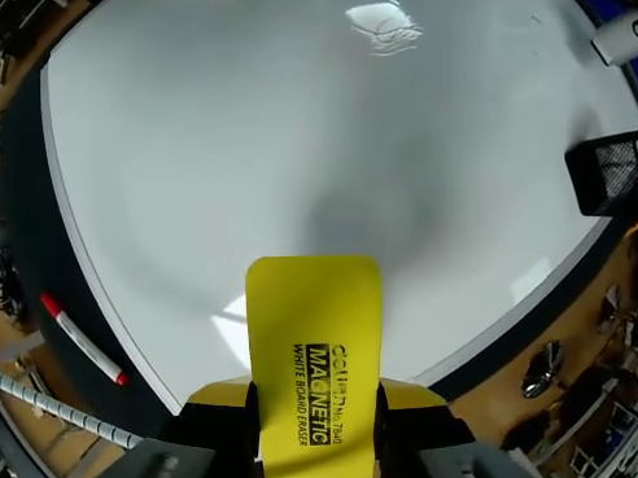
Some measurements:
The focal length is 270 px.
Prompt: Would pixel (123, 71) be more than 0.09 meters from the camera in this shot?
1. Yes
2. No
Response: 1

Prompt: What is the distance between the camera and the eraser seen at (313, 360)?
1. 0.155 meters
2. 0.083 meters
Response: 2

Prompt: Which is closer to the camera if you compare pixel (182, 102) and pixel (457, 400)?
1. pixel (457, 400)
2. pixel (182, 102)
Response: 2

